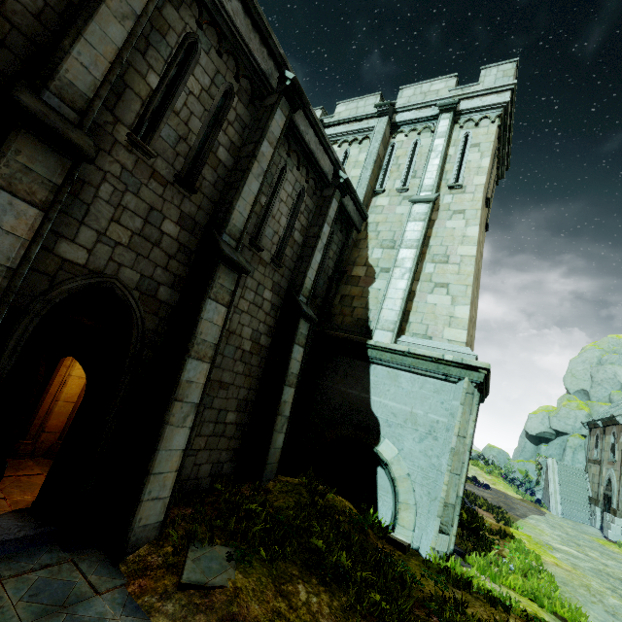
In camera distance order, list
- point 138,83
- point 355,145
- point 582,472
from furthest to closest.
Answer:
point 582,472, point 355,145, point 138,83

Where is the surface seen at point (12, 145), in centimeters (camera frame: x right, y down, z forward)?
(-329, -183, 343)

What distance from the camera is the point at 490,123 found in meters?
11.5

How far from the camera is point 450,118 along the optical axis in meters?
12.0

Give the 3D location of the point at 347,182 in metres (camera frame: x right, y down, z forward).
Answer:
(1.15, -4.05, 9.79)

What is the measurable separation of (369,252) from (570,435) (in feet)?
115

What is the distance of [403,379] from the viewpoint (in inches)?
360

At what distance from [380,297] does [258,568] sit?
802cm

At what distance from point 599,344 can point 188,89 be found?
49.8 meters

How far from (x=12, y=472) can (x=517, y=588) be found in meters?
11.1

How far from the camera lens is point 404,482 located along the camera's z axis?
817cm

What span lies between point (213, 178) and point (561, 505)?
3198cm

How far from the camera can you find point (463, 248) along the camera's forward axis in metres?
10.2

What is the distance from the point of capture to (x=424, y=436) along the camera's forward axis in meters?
8.37

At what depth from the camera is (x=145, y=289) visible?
555 cm

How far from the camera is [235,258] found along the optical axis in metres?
6.26

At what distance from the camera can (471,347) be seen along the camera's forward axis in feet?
37.3

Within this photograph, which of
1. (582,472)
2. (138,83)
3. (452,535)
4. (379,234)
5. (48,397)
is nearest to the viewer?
(138,83)

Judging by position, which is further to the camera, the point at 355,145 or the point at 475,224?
the point at 355,145

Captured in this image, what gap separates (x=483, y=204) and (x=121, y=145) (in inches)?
444

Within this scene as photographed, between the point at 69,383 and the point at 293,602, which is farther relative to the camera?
the point at 69,383

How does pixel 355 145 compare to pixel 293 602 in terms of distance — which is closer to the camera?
pixel 293 602

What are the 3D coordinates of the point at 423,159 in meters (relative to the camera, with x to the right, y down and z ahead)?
(4.46, -6.00, 12.35)
